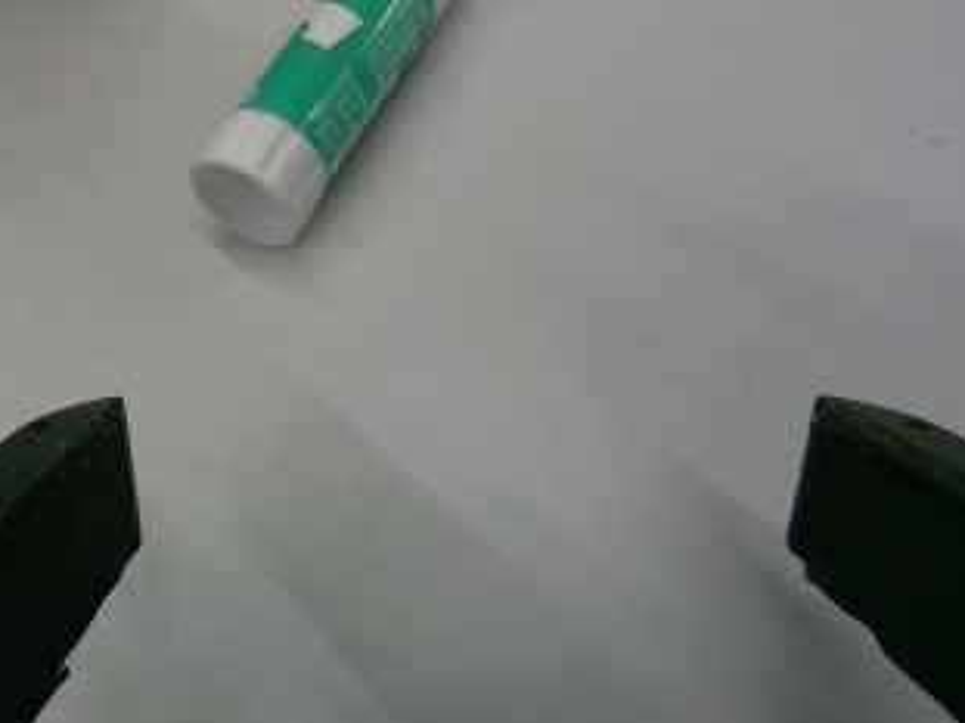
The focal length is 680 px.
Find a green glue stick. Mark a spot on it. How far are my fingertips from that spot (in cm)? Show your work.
Where the fingertips would meet: at (452, 411), depth ≈ 11.2 cm
Green glue stick: at (274, 153), depth ≈ 13.2 cm
Forward = object depth - fingertip depth = 13.2 - 11.2 = 2.0 cm
Right of the fingertips ≈ -3.3 cm
Down from the fingertips ≈ -4.9 cm
Distance = sqrt(forward^2 + right^2 + down^2) = sqrt(2.0^2 + (-3.3)^2 + (-4.9)^2) = 6.2 cm
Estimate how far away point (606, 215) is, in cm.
14.3
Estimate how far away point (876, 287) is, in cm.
12.8
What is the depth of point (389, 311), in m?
0.14
